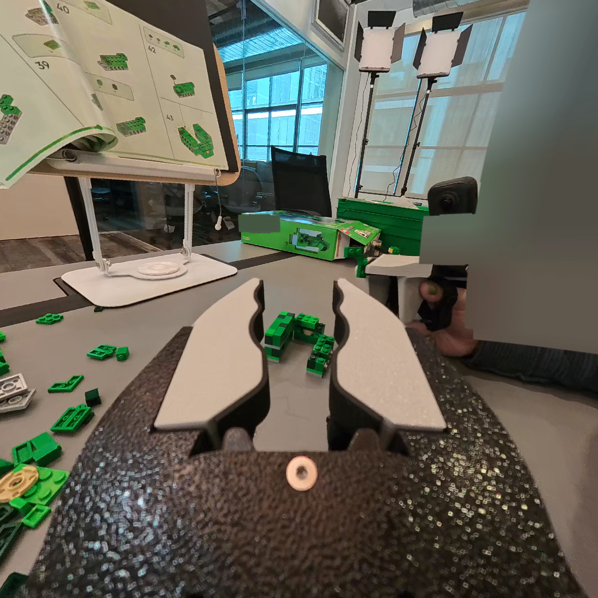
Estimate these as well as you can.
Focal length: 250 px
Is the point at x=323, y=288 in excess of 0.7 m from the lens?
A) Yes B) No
B
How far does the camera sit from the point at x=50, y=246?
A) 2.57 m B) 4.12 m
A
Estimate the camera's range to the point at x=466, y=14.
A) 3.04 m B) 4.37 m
A
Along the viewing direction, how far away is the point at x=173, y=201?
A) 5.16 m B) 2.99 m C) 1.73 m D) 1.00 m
B
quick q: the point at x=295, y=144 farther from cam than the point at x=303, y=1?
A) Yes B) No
A
